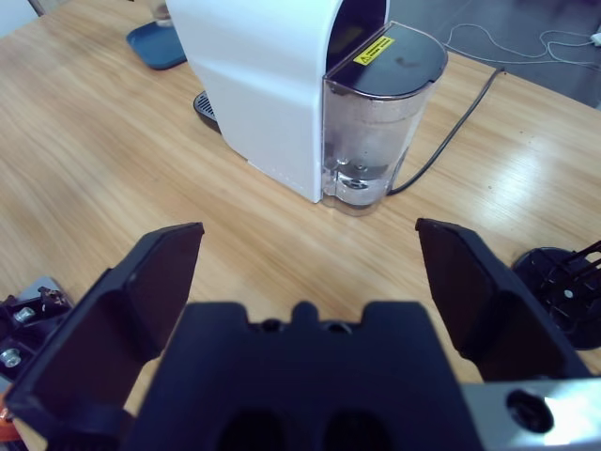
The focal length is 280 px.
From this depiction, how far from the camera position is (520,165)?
1.247ft

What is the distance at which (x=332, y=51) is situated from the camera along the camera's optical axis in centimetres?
21.9

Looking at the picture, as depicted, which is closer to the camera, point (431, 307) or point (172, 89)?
point (431, 307)

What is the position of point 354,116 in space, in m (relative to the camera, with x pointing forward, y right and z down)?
(0.225, 0.038, -0.098)

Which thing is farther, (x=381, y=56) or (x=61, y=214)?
(x=61, y=214)

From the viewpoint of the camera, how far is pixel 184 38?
0.938ft

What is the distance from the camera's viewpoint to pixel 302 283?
0.311 metres

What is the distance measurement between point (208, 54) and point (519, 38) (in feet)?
8.170

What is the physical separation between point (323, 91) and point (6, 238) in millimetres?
443

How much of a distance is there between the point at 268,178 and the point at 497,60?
2.102m

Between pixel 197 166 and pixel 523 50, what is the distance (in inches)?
93.37

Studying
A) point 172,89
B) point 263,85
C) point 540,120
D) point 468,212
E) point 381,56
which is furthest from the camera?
point 172,89

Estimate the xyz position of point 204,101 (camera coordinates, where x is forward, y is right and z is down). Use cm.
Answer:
(42.7, -15.9, -21.0)

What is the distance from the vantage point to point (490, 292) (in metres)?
0.073

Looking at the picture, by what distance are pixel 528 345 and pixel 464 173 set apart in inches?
14.51

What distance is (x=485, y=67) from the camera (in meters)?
0.484

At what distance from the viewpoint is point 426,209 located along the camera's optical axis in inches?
13.87

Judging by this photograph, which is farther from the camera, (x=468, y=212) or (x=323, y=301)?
(x=468, y=212)

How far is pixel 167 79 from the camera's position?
1.640 ft

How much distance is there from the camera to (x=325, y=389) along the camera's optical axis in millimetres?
44

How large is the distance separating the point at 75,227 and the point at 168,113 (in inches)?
8.93

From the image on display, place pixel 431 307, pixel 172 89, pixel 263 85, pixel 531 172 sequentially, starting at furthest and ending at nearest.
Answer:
pixel 172 89 → pixel 531 172 → pixel 431 307 → pixel 263 85

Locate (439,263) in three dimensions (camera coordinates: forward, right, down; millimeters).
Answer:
(101, 47, 9)
